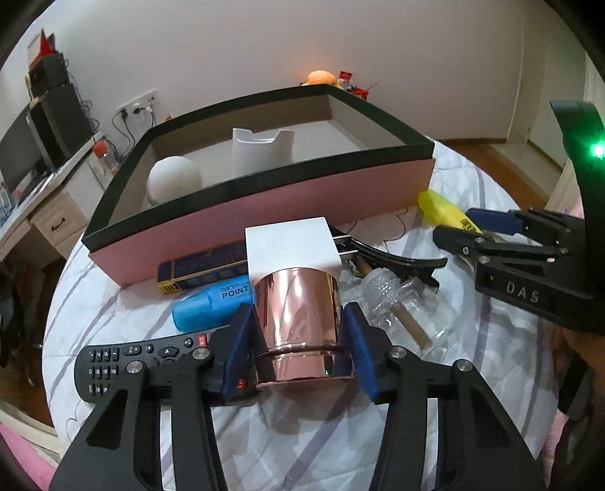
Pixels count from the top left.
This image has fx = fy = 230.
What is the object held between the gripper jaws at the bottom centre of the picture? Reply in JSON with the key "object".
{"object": "shiny rose gold cylinder"}
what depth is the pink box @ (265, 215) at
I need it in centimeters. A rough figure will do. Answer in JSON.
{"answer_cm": 15}
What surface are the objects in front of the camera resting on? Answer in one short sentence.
They are on a table covered with a white cloth with grey stripes.
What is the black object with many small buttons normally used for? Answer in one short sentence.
It is used to control a device such as a television from a distance.
